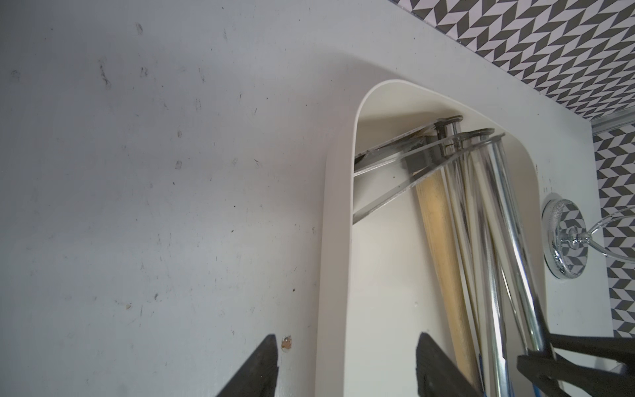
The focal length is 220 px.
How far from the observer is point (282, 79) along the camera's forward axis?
0.756ft

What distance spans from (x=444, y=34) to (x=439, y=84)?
0.094 metres

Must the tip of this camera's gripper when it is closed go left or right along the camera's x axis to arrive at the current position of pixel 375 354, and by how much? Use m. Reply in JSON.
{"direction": "right", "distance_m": 0.051}

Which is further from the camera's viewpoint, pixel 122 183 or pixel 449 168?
pixel 449 168

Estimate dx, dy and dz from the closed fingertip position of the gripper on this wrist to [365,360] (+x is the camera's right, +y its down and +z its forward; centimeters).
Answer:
(3.9, 10.1, 13.7)

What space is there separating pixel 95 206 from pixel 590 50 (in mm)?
743

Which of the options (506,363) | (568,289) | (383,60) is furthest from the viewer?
(568,289)

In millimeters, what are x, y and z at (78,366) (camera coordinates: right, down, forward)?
(-163, 98, 144)

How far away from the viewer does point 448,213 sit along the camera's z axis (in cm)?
23.8

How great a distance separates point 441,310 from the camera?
0.286m

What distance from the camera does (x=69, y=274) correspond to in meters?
0.147

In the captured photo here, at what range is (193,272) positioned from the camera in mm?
177

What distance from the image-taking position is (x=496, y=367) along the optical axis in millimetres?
219

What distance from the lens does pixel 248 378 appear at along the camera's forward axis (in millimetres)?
67

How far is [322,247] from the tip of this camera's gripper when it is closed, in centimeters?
12.5

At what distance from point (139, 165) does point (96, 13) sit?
113mm

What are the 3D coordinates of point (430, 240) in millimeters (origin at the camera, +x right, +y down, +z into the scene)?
(124, 40, 269)

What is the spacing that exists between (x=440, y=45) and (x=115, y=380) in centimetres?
53.0

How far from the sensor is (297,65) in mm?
240

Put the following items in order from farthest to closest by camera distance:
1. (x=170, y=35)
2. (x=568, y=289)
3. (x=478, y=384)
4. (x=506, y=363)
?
(x=568, y=289), (x=478, y=384), (x=506, y=363), (x=170, y=35)

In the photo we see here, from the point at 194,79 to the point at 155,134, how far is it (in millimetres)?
57

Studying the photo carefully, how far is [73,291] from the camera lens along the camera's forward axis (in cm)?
14.7

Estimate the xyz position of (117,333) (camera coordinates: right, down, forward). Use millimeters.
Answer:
(-146, 83, 154)

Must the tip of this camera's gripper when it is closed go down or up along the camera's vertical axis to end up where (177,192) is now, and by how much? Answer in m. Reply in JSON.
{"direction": "up", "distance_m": 0.060}

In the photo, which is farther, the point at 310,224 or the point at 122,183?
the point at 310,224

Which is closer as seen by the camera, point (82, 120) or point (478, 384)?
point (82, 120)
